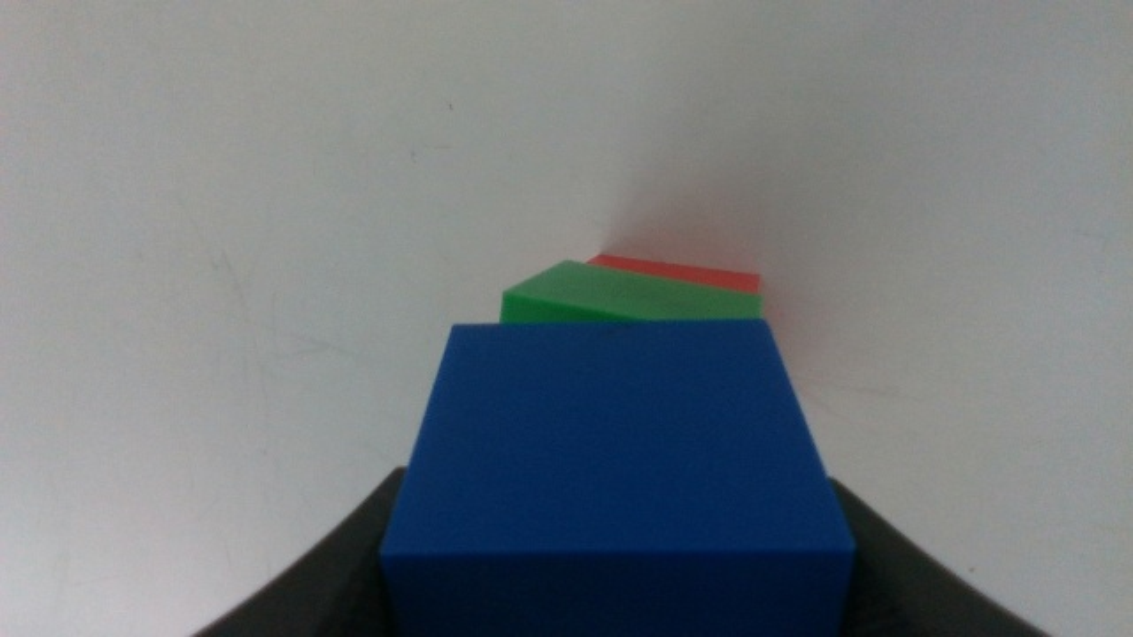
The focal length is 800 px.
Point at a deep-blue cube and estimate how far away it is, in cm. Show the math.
Pixel: (615, 510)
Endpoints: (403, 480), (825, 477)
Apparent span = √((825 − 403)² + (480 − 477)²) = 422 px
True span ≈ 5.2 cm
Distance from the camera = focal length × true span / apparent span = 800 × 5.2 / 422 = 9.9 cm
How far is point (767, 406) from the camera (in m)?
0.11
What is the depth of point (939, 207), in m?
0.23
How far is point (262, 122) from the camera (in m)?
0.26
